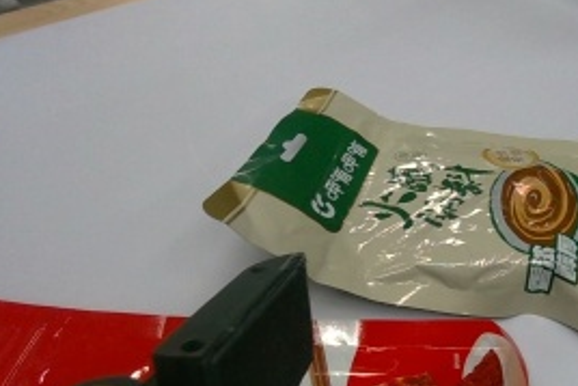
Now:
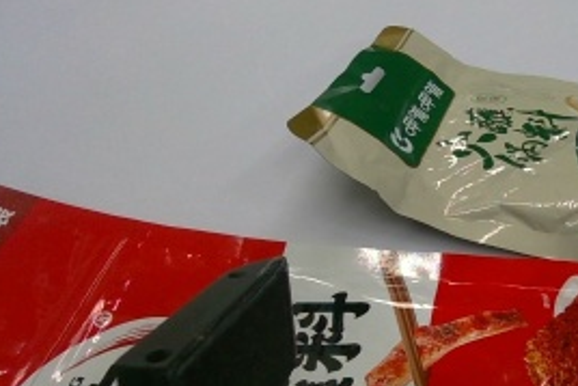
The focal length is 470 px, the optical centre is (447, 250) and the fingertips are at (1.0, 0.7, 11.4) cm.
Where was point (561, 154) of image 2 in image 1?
[476, 210]
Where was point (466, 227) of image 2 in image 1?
[385, 290]
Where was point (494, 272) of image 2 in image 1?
[410, 335]
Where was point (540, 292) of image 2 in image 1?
[452, 352]
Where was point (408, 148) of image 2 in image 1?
[330, 213]
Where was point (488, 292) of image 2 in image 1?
[403, 356]
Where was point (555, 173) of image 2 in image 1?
[469, 230]
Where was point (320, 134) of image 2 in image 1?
[236, 212]
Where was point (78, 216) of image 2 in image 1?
out of view
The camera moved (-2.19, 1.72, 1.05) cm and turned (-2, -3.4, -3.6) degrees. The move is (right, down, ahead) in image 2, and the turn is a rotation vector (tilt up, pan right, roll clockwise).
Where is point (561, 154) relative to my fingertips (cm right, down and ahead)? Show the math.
Same point in image 1: (476, 210)
Lens distortion: small
Corrected for the turn = (476, 210) rotated by (2, 3.4, 3.6) degrees = (507, 196)
Parallax in x = 507 - 561 = -54 px
Pixels from centre = 507 - 447 = 60 px
Depth = (focal length × move right - pixels from centre × move ahead) / parallax = (470 × (-2.19) - 60 × 1.05) / (-54) = (-1029.3 - 63) / (-54) = -1092.3 / (-54) = 20.2 cm
Right of the camera = (x - centre x) × depth / focal length = (561 - 447) × 20.2 / 470 = 4.9 cm
Down from the camera = (y - centre y) × depth / focal length = (154 - 250) × 20.2 / 470 = -4.1 cm
From the fingertips = (right, down, depth) - fingertips = (4.9, -4.1, 20.2) - (1.0, 0.7, 11.4) = (3.9, -4.8, 8.8) cm
If I closed now, would that point be between the fingertips? no
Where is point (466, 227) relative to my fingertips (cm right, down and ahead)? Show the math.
Same point in image 1: (385, 290)
Lens distortion: small
Corrected for the turn = (385, 290) rotated by (2, 3.4, 3.6) degrees = (411, 270)
Parallax in x = 411 - 466 = -55 px
Pixels from centre = 411 - 447 = -36 px
Depth = (focal length × move right - pixels from centre × move ahead) / parallax = (470 × (-2.19) - (-36) × 1.05) / (-55) = (-1029.3 - (-37.8)) / (-55) = -991.5 / (-55) = 18.0 cm
Right of the camera = (x - centre x) × depth / focal length = (466 - 447) × 18.0 / 470 = 0.7 cm
Down from the camera = (y - centre y) × depth / focal length = (227 - 250) × 18.0 / 470 = -0.9 cm
From the fingertips = (right, down, depth) - fingertips = (0.7, -0.9, 18.0) - (1.0, 0.7, 11.4) = (-0.3, -1.6, 6.6) cm
If I closed now, would that point be between the fingertips? no
